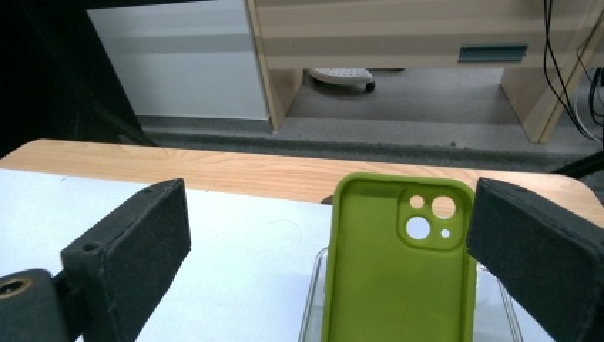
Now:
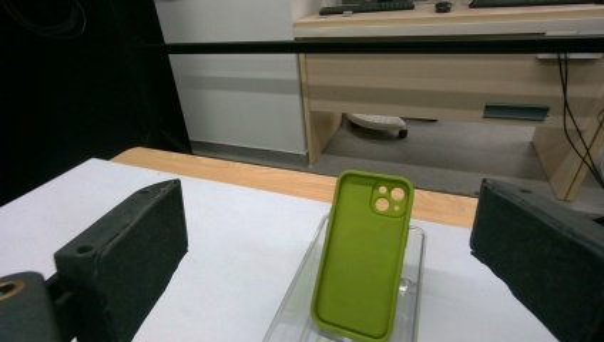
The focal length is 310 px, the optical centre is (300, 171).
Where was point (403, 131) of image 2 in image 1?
[371, 84]
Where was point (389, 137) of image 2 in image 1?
[356, 92]
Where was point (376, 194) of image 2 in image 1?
[406, 211]
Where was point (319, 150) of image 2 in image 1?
[283, 113]
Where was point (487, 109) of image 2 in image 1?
[463, 51]
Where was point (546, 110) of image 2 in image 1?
[523, 48]
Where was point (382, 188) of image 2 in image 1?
[415, 200]
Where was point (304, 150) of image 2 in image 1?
[266, 115]
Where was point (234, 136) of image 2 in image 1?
[184, 106]
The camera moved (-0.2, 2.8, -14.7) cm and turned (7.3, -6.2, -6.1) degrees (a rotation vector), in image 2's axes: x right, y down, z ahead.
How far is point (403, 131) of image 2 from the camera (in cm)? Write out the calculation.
Same point in image 1: (371, 84)
Lens distortion: small
With the camera's turn undone = (371, 84) rotated by (-7.3, 6.2, 6.1) degrees = (412, 133)
Shift in x = 412 − 403 = 9 px, too small to triangulate
Estimated depth ≈ 194.0 cm
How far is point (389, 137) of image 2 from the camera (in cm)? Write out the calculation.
Same point in image 1: (356, 92)
Lens distortion: small
With the camera's turn undone = (356, 92) rotated by (-7.3, 6.2, 6.1) degrees = (396, 140)
Shift in x = 396 − 389 = 7 px, too small to triangulate
Estimated depth ≈ 197.6 cm
